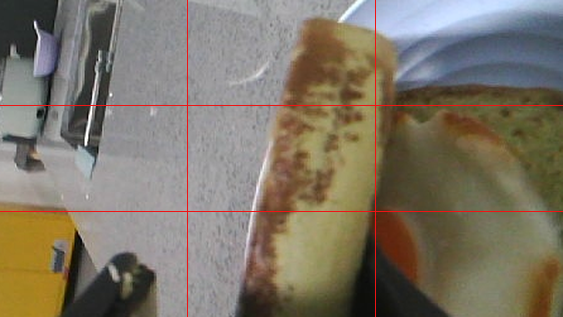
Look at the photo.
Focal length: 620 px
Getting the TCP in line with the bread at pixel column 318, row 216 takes 1.0 centimetres to the right and 2.5 centimetres up.
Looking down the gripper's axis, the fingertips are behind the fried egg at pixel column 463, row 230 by 4.3 centimetres.
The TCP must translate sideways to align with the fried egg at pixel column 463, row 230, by 5.6 centimetres to the right.
